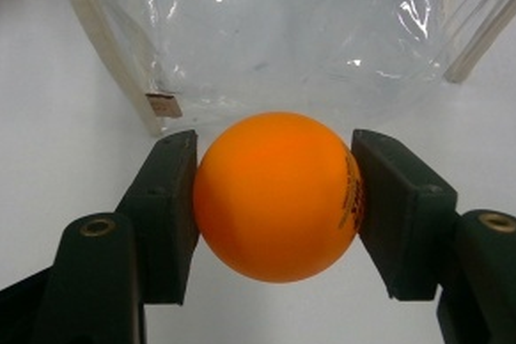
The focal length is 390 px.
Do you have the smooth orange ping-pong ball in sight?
yes

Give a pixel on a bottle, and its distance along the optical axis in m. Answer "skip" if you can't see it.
skip

